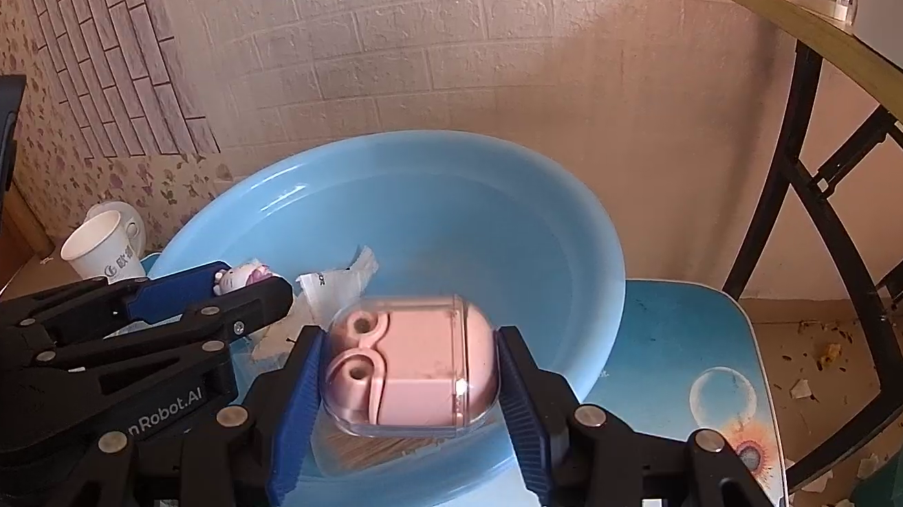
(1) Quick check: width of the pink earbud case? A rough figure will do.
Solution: It's about 4 centimetres across.
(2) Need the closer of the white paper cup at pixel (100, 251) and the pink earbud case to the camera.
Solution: Going with the pink earbud case.
